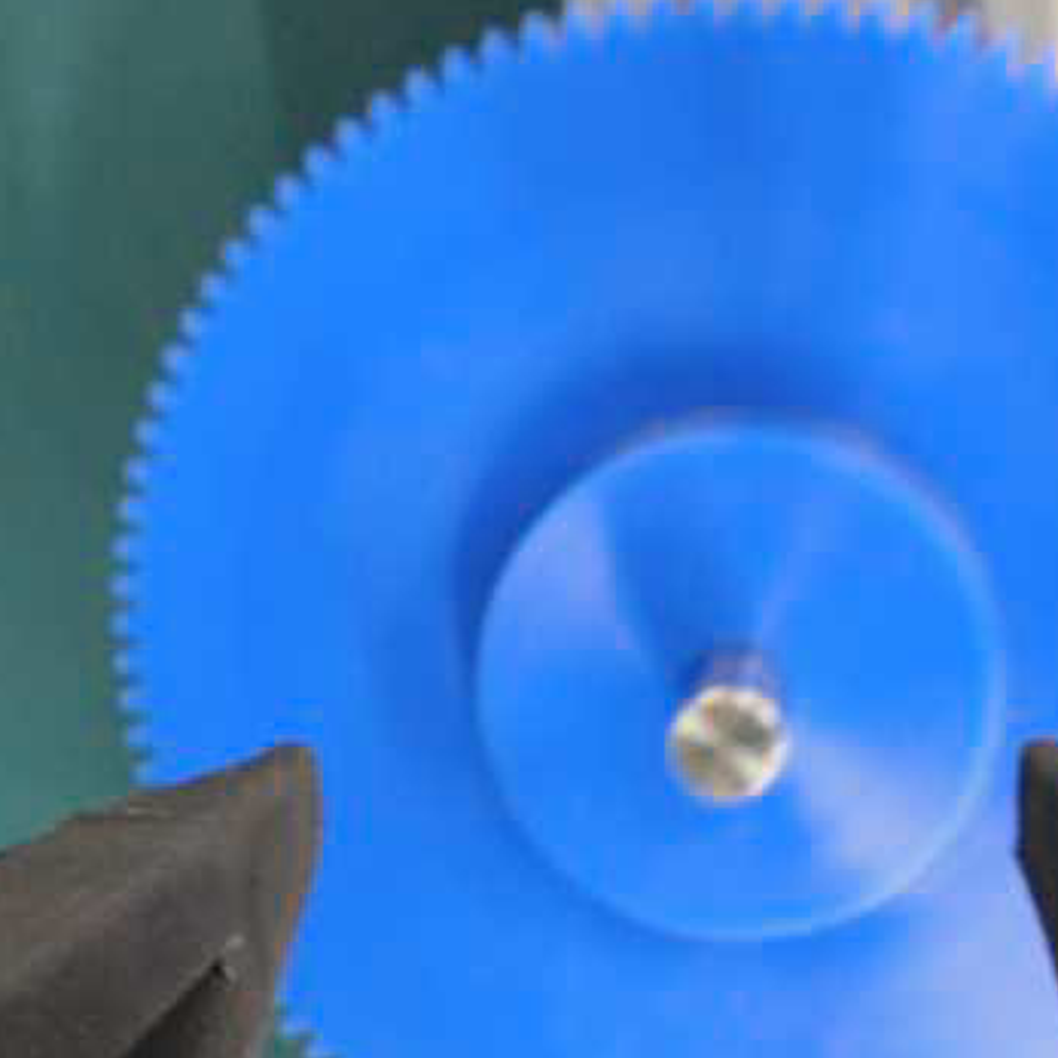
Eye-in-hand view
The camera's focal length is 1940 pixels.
the shaft, width
[meters]
Answer:
The shaft: about 0.012m.
